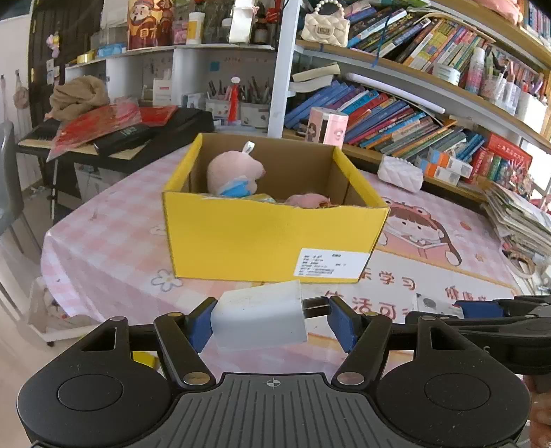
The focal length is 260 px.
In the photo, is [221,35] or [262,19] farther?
[221,35]

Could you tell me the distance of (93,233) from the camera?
1.117 feet

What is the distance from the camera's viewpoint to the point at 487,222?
59.5 centimetres

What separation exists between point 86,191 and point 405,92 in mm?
1553

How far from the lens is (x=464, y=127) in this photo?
657mm

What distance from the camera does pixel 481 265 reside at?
41.1 centimetres

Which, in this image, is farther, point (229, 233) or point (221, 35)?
point (221, 35)

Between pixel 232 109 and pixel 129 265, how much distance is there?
0.583 m

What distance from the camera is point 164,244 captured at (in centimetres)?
34.8

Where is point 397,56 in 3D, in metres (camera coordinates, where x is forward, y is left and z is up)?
(0.592, -0.355, 0.496)

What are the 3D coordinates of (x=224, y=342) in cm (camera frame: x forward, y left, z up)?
(12.1, 2.5, -5.9)

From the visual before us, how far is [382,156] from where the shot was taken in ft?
2.408

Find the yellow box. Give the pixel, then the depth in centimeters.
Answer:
(273, 238), 27.2 centimeters

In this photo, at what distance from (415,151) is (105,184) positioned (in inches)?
52.81

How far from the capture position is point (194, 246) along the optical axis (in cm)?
27.3

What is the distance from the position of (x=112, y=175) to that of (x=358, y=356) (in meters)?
1.321

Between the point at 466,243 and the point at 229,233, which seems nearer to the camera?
the point at 229,233

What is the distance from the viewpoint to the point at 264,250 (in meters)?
0.281
